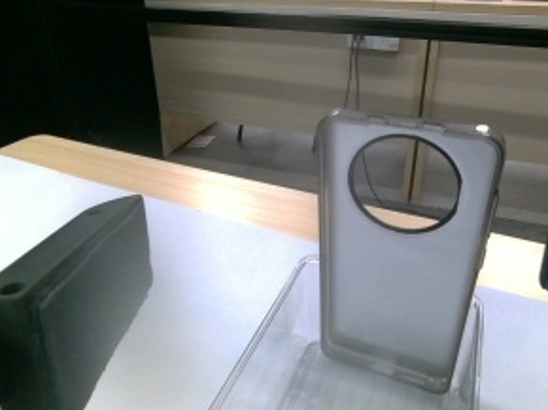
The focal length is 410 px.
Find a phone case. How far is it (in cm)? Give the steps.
Pixel: (397, 273)
Endpoints: (320, 243), (480, 261)
Size in pixels = sqrt((480 - 320)^2 + (261 - 243)^2) = 161 px
Actual size: about 7.9 cm
Distance = focal length * actual size / size in pixels = 410 * 7.9 / 161 = 20.1 cm
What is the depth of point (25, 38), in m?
1.159
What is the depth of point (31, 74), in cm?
119.9
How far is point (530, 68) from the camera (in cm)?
123.4
